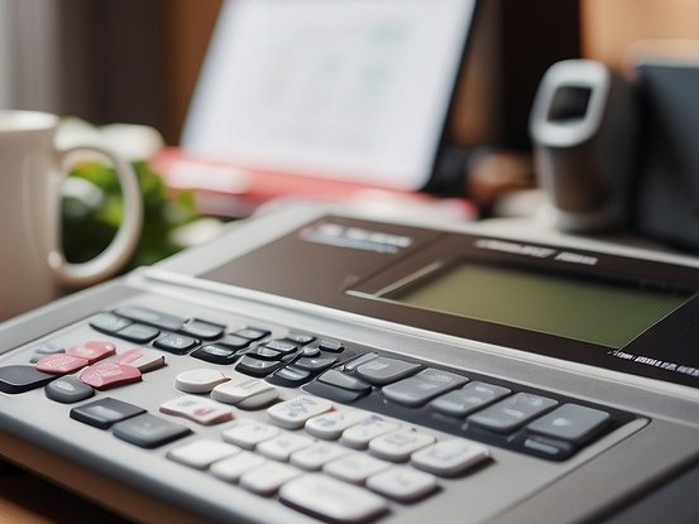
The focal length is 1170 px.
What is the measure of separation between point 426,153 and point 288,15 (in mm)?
350

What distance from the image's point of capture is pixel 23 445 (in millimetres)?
429

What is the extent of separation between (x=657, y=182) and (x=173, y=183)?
63 centimetres

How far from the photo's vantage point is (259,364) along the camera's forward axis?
1.47 ft

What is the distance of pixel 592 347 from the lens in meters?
0.43

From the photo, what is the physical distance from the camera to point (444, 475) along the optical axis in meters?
0.35

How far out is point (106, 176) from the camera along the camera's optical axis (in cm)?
81

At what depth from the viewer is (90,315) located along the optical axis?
53cm

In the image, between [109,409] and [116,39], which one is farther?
[116,39]

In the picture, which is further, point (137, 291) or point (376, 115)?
point (376, 115)

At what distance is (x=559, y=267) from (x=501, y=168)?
1.04 meters

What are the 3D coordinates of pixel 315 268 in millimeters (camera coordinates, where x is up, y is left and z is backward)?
(-3, 16, -548)

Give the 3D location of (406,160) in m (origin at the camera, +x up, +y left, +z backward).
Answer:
(0.11, -0.06, -1.32)

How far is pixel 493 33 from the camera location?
169 cm

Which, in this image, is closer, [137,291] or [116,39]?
[137,291]

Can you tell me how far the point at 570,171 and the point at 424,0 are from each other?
68 cm

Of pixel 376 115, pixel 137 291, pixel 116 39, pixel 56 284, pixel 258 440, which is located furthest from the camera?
pixel 116 39

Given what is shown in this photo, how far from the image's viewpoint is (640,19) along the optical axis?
8.36 feet

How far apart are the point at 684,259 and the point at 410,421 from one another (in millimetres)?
166

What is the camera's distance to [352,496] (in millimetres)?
341

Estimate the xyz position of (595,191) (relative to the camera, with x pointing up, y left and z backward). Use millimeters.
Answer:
(46, -161, -764)

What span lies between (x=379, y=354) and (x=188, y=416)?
8 centimetres

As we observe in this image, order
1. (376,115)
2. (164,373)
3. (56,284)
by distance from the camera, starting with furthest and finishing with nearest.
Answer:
(376,115) → (56,284) → (164,373)
